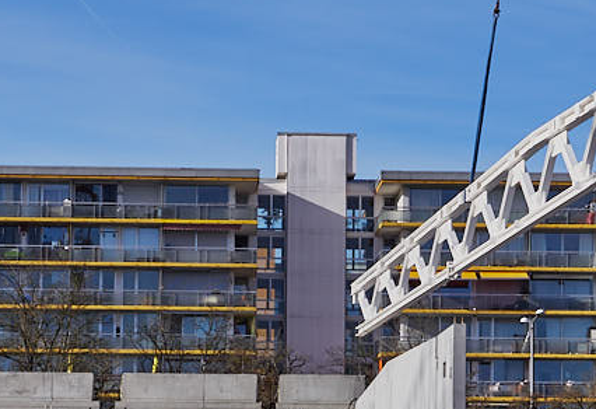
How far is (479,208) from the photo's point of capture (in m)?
20.6

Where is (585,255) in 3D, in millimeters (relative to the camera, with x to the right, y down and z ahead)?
(14461, 2567, 79230)

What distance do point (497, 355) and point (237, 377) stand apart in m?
48.7

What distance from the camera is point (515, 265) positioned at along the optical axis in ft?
258

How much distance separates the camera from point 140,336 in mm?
77428

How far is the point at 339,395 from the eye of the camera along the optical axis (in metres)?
30.6

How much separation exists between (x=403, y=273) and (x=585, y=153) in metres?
5.56

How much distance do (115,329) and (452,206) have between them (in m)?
60.5

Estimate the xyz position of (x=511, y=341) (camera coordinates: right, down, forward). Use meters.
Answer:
(10.55, 6.74, 77.90)

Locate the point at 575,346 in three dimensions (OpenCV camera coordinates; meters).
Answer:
(13.66, 6.98, 77.38)

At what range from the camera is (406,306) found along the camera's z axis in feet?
77.6

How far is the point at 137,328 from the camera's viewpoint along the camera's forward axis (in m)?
79.3

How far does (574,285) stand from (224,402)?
5217 cm

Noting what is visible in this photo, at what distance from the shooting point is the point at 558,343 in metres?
77.3

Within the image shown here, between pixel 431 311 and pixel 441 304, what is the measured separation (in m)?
6.30

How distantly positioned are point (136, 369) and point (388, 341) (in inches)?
556

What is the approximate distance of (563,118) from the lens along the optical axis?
61.3 ft

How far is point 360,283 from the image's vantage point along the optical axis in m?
24.3
